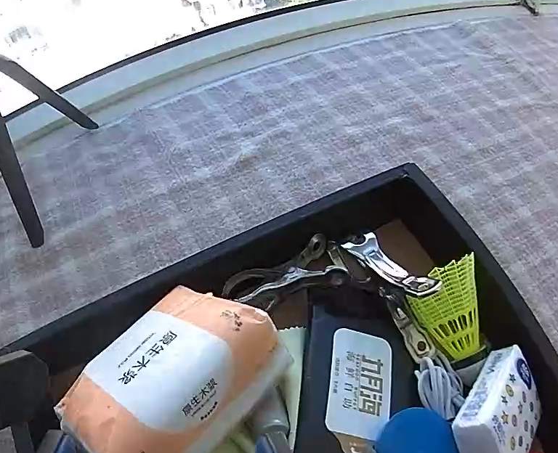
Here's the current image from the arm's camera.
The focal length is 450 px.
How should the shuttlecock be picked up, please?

Gently, without crushing its skirt.

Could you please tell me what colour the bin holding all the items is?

The bin is black.

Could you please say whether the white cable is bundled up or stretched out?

It is bundled up.

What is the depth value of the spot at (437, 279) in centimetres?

about 25.8 centimeters

